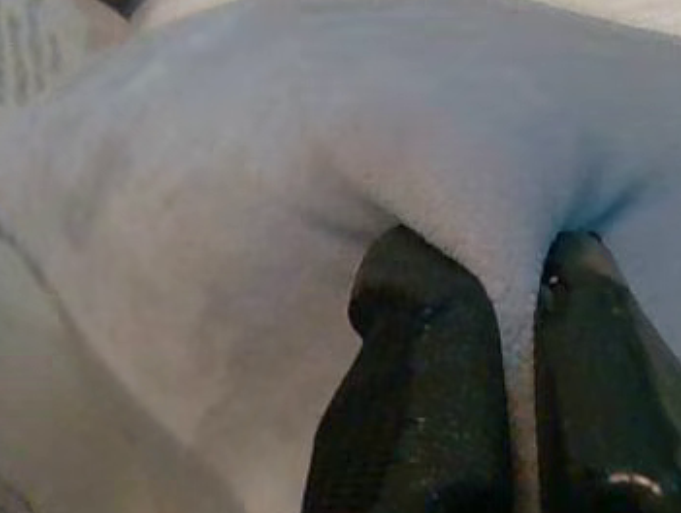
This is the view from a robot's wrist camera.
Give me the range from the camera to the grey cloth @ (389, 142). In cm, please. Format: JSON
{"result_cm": 9.4}
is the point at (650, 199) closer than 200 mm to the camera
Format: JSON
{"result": true}
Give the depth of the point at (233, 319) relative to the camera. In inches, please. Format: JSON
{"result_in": 5.5}
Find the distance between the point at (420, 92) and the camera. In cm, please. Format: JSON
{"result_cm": 10.1}
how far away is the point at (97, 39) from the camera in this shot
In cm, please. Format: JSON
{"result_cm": 82.3}
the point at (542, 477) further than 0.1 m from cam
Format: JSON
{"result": false}
